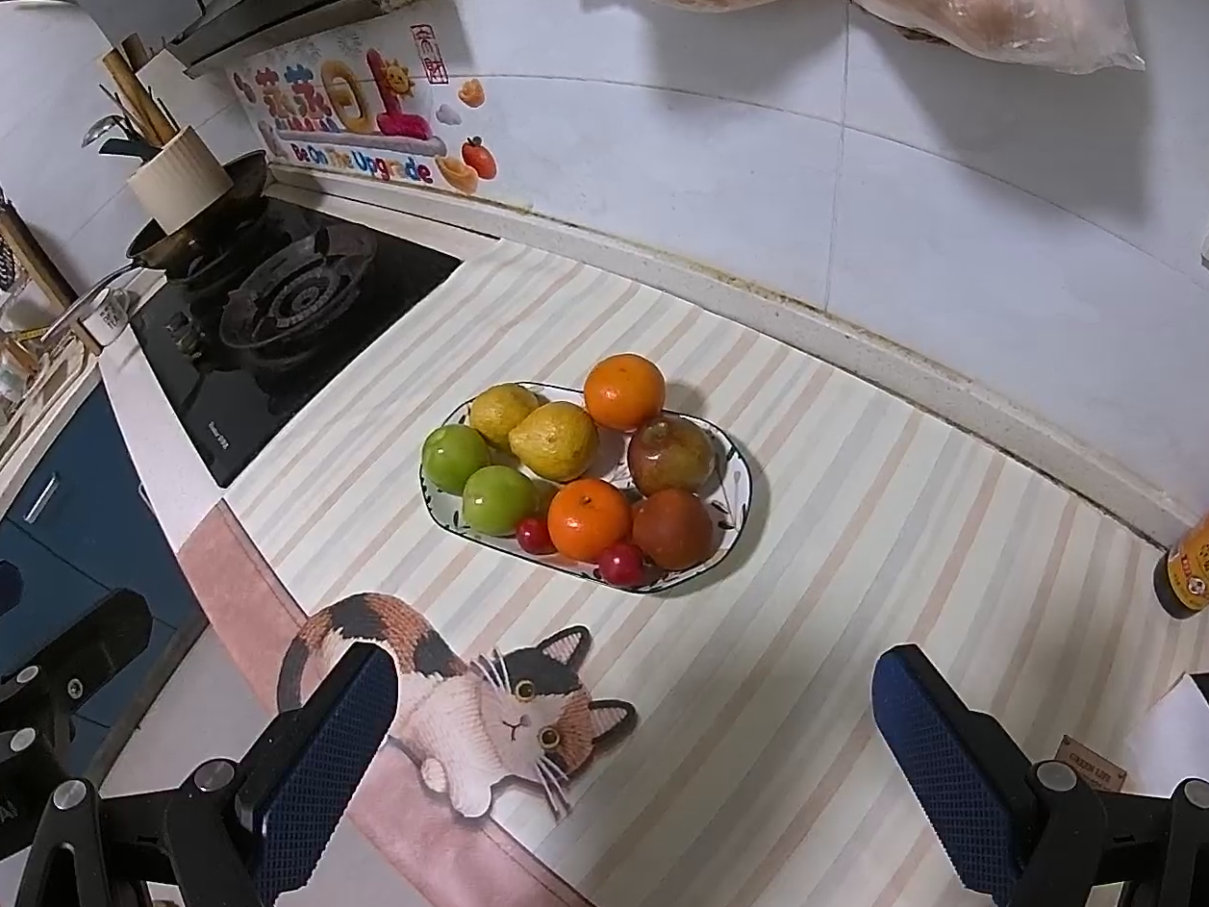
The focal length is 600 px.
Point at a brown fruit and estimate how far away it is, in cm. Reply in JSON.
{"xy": [671, 524], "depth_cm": 39.6}
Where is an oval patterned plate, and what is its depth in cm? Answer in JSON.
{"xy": [730, 485], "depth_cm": 45.1}
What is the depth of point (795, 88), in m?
0.34
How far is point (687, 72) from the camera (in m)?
0.38
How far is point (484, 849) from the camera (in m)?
0.34
